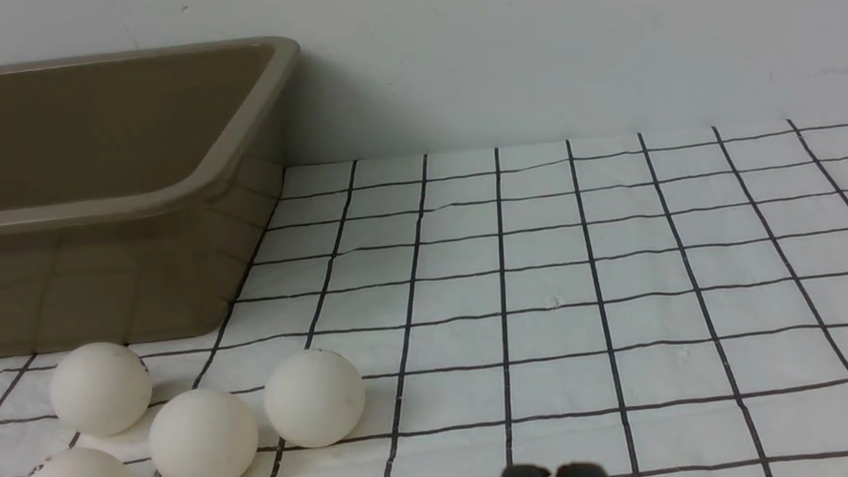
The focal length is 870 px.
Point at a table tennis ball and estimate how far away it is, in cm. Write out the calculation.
Position in the image: (312, 391)
Edge pixels: (264, 398), (365, 398)
Span in the image = 365 − 264 = 101 px
Actual span ≈ 4.0 cm
Distance from the camera = focal length × actual span / span in the image = 870 × 4.0 / 101 = 34.5 cm
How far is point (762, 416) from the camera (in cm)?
34.9
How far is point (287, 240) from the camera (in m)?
0.516
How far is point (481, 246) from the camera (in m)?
0.488
